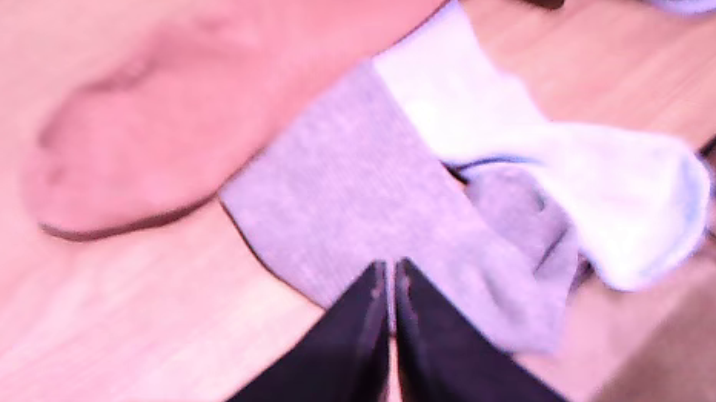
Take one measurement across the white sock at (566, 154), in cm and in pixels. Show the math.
True size ≈ 16.8 cm
Edges: (406, 36), (694, 249)
Apparent size = sqrt((694 - 406)^2 + (249 - 36)^2) = 358 px
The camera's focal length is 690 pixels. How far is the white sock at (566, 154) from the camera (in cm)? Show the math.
Distance = focal length * true size / apparent size = 690 * 16.8 / 358 = 32.4 cm
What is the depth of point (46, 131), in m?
0.324
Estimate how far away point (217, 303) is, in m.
0.280
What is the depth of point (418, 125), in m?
0.335
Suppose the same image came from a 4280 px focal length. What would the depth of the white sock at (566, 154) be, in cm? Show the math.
Distance = focal length * true size / apparent size = 4280 * 16.8 / 358 = 200.8 cm
